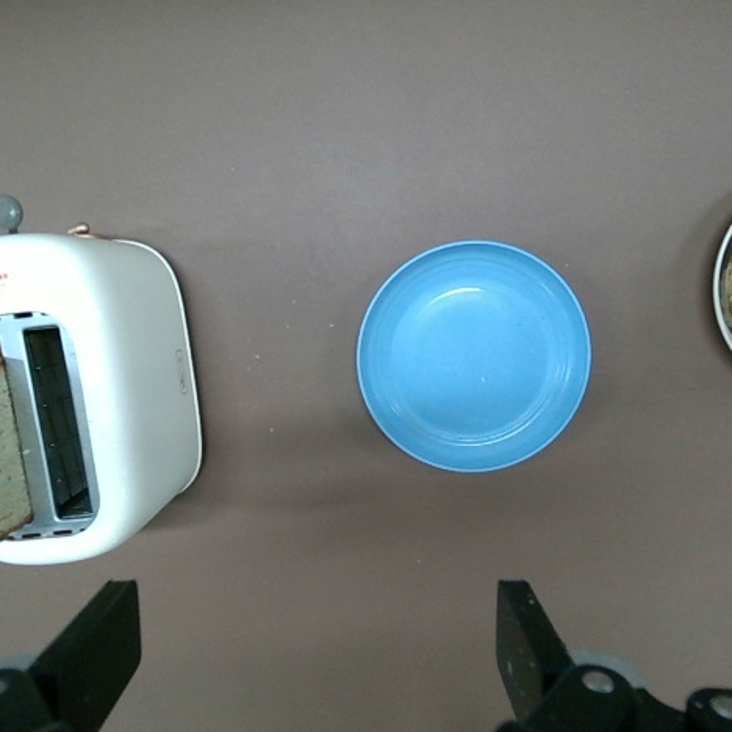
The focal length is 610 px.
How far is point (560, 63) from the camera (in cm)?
50.7
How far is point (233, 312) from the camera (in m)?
0.54
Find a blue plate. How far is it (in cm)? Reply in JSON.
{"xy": [473, 348], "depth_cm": 53.4}
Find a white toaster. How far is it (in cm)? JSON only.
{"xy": [80, 310], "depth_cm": 38.7}
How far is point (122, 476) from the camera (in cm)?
40.1
